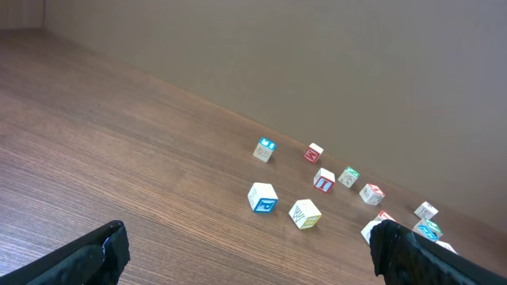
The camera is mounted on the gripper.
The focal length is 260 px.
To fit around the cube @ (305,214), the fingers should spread 0.039 m.
